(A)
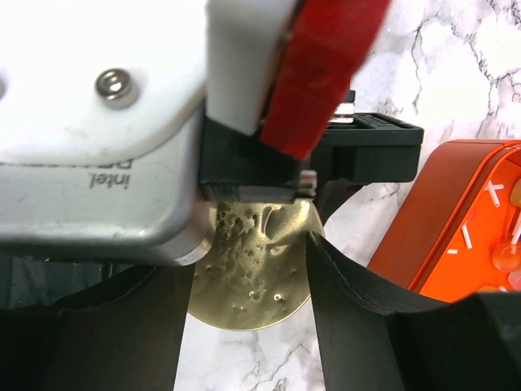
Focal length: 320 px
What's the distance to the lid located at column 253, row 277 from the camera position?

15.1 cm

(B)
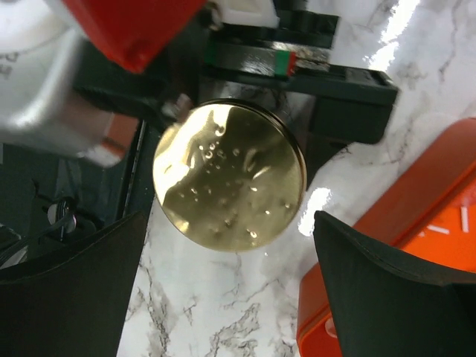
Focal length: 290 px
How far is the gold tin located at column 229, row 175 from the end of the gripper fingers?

2.2 cm

